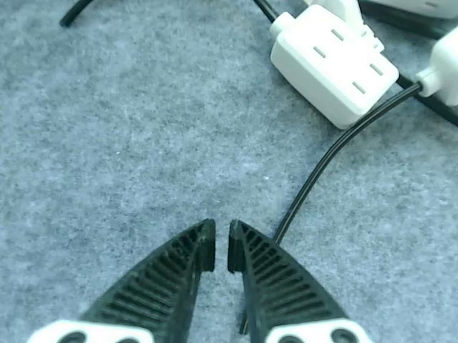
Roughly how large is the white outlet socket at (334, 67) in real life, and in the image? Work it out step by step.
Actual span ~ 5.6 cm
Edges: (279, 16), (374, 104)
Span in pixels = sqrt((374 - 279)**2 + (104 - 16)**2) = 129 px
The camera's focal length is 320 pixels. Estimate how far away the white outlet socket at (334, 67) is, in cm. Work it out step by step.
Distance from the camera = focal length * actual span / span in pixels = 320 * 5.6 / 129 = 13.9 cm
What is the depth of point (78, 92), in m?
0.15
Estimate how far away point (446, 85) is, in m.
0.14
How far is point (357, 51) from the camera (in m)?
0.13
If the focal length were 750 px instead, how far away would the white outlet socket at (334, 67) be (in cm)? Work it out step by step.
Distance from the camera = focal length * actual span / span in pixels = 750 * 5.6 / 129 = 32.6 cm
